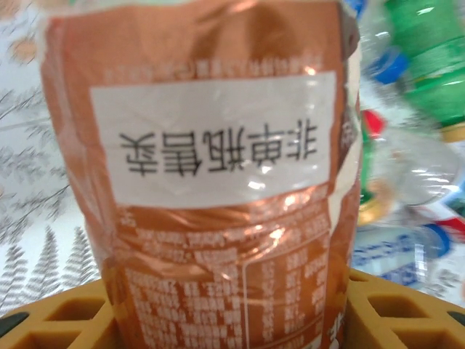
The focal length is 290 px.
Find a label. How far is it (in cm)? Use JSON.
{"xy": [212, 143], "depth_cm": 5.0}
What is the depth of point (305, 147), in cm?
5.4
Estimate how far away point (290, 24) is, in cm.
4.9
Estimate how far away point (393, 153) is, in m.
0.291
